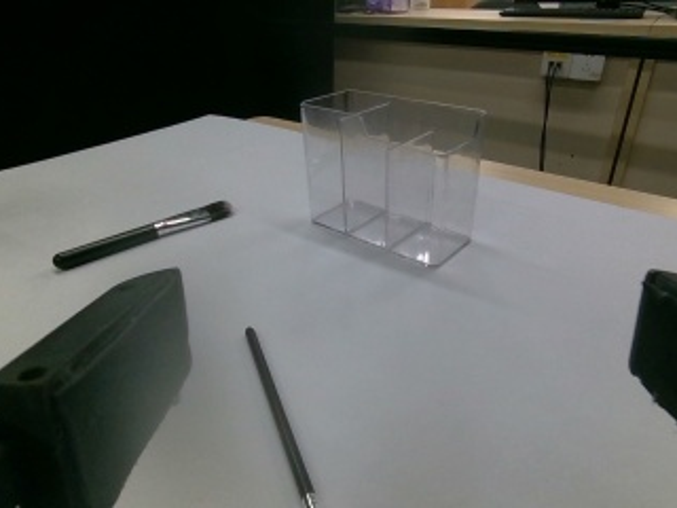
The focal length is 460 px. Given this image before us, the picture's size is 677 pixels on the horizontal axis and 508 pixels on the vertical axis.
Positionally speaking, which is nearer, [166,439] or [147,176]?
[166,439]

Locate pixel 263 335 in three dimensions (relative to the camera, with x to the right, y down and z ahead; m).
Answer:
(-0.044, 0.048, 0.274)

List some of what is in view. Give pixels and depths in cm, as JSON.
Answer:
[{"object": "thin brush", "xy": [280, 415], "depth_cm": 21.8}]

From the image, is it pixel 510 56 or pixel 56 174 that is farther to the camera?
pixel 510 56

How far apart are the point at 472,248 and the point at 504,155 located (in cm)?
131.0

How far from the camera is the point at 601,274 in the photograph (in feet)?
1.012

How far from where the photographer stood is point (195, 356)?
26.2 centimetres

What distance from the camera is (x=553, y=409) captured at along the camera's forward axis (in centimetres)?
21.5

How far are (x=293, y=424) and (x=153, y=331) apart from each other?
15.9 centimetres

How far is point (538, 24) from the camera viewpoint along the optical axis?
1029 mm

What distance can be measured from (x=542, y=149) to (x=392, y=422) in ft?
4.719

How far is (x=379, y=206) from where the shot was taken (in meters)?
0.333

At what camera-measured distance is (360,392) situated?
233mm

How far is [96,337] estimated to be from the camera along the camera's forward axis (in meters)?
0.065

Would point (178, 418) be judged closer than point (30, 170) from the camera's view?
Yes

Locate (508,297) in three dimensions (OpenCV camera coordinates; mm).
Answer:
(111, 28, 293)

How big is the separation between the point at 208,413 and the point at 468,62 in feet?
4.918

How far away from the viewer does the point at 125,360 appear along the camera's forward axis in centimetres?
6.9
